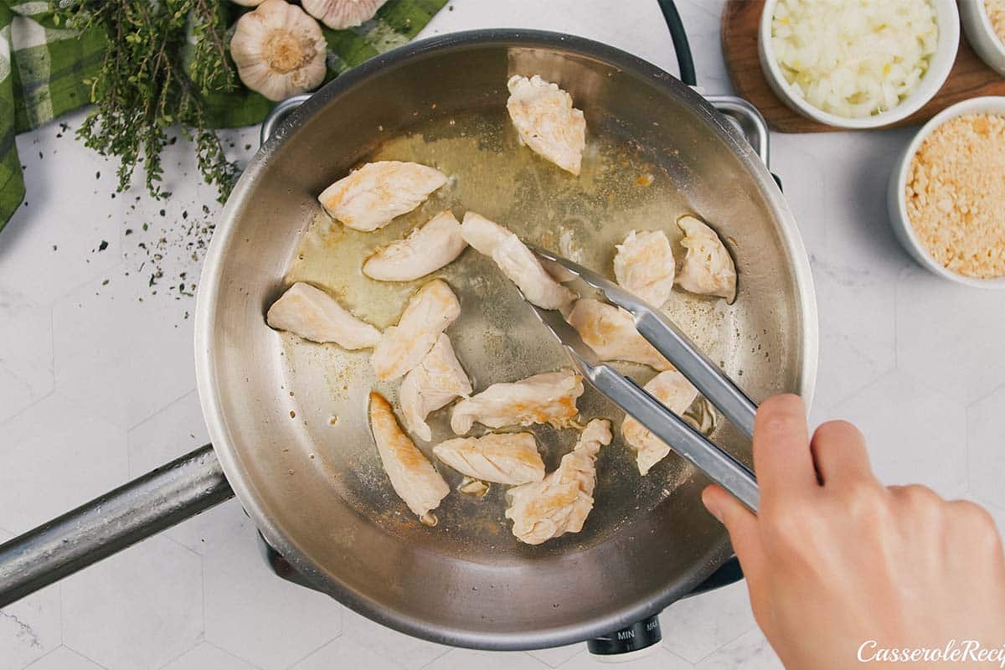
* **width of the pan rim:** 30.1 centimeters
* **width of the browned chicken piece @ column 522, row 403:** 2.4 centimeters
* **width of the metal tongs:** 4.1 centimeters
